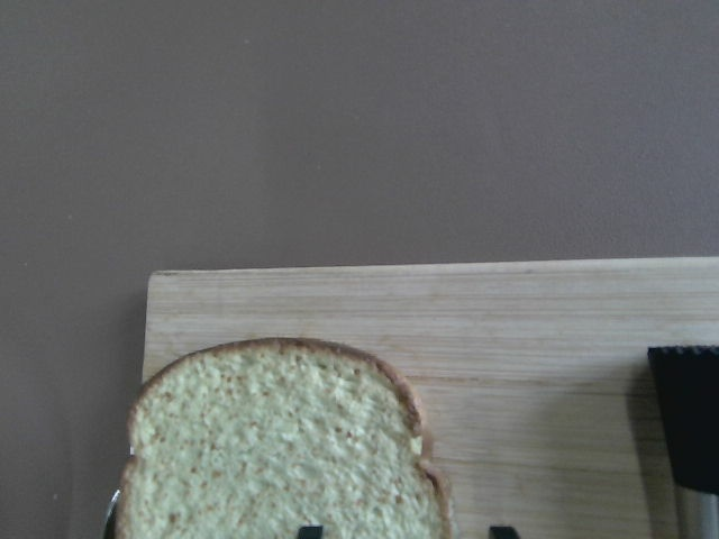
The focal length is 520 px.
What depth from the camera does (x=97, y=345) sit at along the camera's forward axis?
9.02 inches

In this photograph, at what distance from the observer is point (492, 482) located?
16.7 centimetres

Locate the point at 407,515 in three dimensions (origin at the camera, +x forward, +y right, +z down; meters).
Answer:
(0.159, 0.014, 0.076)

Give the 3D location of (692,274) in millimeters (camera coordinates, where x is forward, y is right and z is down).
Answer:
(163, 104, 2)

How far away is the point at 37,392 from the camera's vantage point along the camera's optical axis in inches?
9.19

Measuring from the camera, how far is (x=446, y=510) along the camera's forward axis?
16.0 cm

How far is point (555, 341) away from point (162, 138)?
0.19 meters

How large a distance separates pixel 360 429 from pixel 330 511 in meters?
0.03

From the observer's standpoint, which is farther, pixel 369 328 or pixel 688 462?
pixel 369 328

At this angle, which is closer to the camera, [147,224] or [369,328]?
[369,328]

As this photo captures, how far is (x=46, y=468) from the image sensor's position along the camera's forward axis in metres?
0.23

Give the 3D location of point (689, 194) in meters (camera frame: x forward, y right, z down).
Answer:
(0.179, 0.113, -0.025)

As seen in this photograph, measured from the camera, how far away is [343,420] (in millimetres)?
164

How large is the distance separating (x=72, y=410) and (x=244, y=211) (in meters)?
0.12

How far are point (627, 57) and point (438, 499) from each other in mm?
169

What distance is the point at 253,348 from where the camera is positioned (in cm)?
17.5

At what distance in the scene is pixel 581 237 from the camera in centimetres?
18.6

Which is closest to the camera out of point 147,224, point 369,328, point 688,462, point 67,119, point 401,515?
point 688,462

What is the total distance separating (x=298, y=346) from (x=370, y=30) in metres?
0.14

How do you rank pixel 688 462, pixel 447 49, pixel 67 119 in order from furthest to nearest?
pixel 67 119
pixel 447 49
pixel 688 462

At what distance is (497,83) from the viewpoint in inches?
7.96

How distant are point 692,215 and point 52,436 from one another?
0.889ft

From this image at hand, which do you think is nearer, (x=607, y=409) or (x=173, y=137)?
(x=607, y=409)
